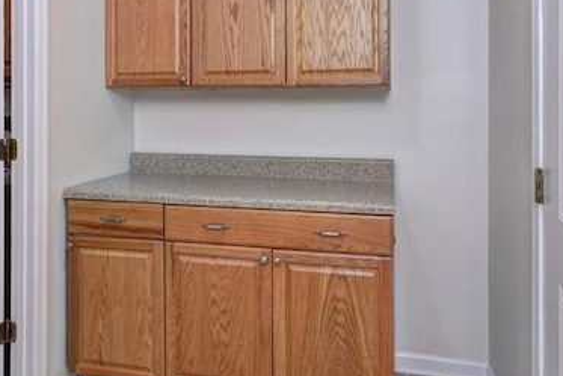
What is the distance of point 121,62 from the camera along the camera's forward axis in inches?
94.2

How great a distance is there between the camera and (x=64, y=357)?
87.2 inches

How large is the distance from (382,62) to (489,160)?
67cm

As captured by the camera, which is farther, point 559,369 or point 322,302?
point 322,302

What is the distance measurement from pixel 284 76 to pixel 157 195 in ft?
2.50

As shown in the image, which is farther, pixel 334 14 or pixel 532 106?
pixel 334 14

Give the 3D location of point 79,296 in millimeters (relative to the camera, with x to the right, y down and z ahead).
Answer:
(-872, 466, 2175)

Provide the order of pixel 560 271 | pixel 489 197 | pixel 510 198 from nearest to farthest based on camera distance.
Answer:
pixel 560 271, pixel 510 198, pixel 489 197

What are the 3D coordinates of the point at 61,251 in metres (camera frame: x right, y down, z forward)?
(-0.95, 0.27, 2.16)

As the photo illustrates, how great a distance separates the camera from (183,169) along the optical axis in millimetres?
2681

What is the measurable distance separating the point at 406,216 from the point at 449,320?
1.72 feet

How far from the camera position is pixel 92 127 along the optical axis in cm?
235

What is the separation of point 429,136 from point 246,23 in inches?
39.3

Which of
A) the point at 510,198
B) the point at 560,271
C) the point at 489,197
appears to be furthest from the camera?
the point at 489,197

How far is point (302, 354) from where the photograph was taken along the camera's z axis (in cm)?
200

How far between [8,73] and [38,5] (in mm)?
348

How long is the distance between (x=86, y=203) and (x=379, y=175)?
1.34 metres

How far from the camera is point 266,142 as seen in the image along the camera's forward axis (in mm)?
2607

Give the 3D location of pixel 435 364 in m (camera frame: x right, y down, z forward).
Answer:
(0.72, 0.83, 2.53)

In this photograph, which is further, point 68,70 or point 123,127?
point 123,127

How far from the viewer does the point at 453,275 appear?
2497 millimetres

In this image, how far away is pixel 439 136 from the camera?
2441 mm

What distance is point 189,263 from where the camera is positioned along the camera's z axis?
206cm
